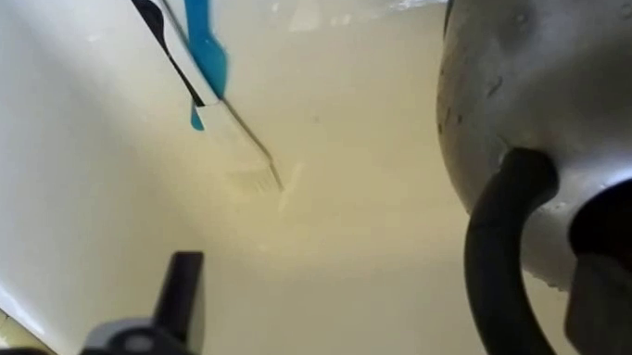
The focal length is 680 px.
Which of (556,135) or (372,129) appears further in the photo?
(372,129)

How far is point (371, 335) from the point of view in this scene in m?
0.463

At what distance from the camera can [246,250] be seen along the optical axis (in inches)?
20.63

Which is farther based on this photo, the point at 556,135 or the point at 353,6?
the point at 353,6

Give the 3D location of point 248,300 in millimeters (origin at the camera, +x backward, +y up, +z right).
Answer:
(-518, -95, -52)

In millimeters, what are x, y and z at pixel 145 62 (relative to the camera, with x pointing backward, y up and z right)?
(-414, 71, -105)

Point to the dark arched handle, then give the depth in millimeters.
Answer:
(486,259), 230 millimeters

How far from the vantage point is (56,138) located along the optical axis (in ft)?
1.326

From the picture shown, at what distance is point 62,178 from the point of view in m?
0.408

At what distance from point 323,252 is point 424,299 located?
8.6 cm

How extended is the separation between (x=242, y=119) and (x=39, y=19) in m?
0.136

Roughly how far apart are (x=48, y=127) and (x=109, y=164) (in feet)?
0.171

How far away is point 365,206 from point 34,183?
0.219m

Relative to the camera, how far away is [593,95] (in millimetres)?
243

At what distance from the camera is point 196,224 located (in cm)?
50.4

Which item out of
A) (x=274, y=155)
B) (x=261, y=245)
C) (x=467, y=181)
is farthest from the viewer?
(x=261, y=245)

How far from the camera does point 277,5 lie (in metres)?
0.374

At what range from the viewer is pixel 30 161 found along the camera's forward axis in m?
0.389
